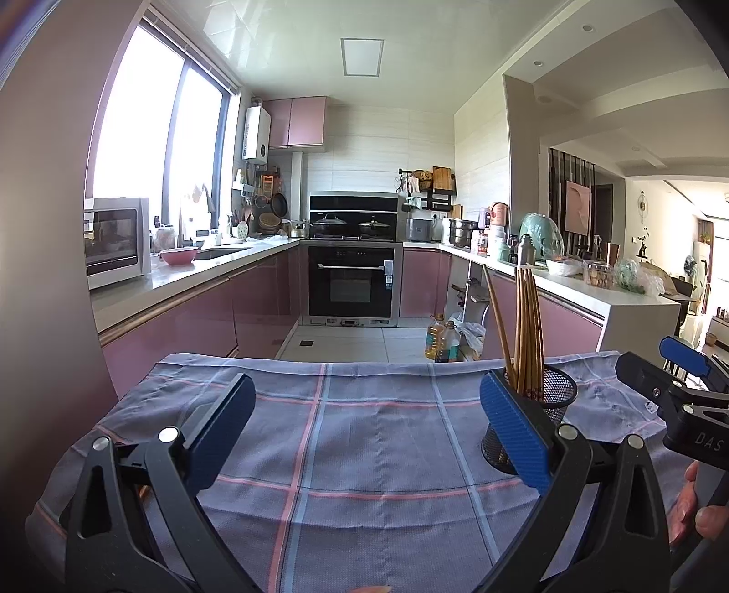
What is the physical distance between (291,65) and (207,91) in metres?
0.723

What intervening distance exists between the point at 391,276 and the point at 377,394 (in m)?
2.159

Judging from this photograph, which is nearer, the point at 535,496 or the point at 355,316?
the point at 535,496

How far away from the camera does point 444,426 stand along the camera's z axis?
0.316 meters

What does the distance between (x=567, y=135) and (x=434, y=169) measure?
1.827 metres

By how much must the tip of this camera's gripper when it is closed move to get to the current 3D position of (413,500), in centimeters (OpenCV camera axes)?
(4.4, 15.6, 7.7)

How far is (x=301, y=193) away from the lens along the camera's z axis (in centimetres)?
281.4

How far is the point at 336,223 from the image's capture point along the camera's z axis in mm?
2563

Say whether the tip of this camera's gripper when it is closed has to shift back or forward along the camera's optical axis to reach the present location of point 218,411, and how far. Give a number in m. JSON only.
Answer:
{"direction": "back", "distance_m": 0.050}

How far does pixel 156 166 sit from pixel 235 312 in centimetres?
110.8

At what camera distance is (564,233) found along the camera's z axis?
3.040 meters

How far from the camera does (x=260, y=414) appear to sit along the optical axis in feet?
1.040

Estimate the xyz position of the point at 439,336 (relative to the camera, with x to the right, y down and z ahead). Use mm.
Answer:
(505, 289, 1911)

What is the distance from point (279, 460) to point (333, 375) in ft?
0.599

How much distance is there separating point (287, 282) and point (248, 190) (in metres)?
0.948

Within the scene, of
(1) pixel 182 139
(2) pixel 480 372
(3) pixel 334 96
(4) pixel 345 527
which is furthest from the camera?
(3) pixel 334 96

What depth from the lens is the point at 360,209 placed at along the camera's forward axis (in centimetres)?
276.7

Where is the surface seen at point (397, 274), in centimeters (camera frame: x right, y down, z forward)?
(27.5, -18.2, 250.4)

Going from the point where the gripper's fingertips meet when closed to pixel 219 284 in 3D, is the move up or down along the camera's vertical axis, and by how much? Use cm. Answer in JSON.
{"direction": "up", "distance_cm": 7.6}

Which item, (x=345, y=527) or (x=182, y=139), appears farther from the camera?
(x=182, y=139)

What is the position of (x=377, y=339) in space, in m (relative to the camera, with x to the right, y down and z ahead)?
(0.087, 0.378, 2.374)

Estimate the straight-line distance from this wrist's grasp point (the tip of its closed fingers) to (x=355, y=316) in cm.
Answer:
249.2

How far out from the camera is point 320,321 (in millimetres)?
2617

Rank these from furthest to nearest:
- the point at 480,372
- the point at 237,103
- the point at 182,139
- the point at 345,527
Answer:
the point at 237,103, the point at 182,139, the point at 480,372, the point at 345,527

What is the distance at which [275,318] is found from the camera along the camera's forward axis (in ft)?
6.022

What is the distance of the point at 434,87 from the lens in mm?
2043
